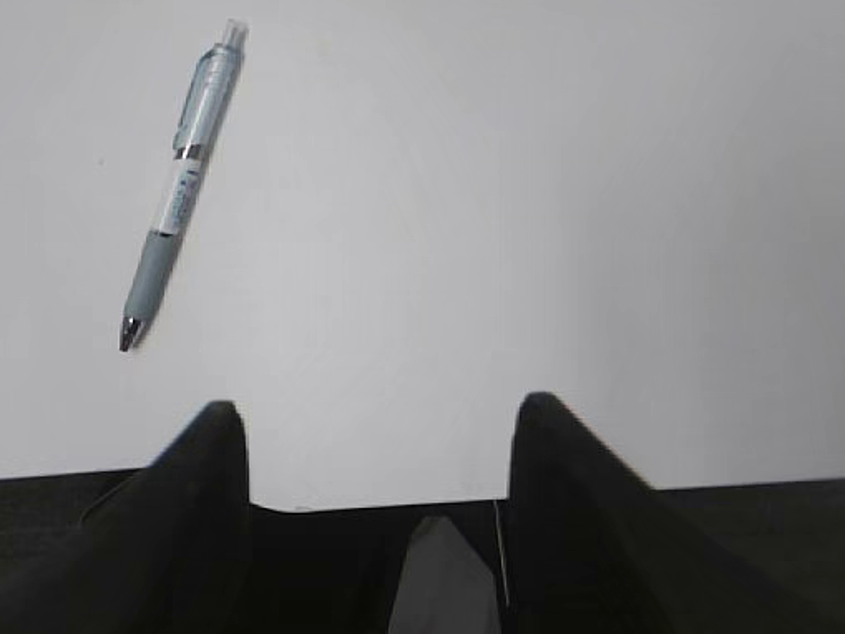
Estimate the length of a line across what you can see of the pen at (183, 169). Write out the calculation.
True span ~ 14.8 cm
Edge pixels: (123, 351), (233, 20)
Span in pixels = sqrt((233 - 123)**2 + (351 - 20)**2) = 349 px
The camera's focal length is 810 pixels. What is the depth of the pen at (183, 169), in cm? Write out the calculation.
Distance from the camera = focal length * true span / span in pixels = 810 * 14.8 / 349 = 34.3 cm
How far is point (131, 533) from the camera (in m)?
0.083
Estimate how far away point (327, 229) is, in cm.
34.3
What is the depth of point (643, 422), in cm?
32.8
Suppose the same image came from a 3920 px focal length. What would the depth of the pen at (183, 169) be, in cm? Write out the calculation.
Distance from the camera = focal length * true span / span in pixels = 3920 * 14.8 / 349 = 166.2 cm
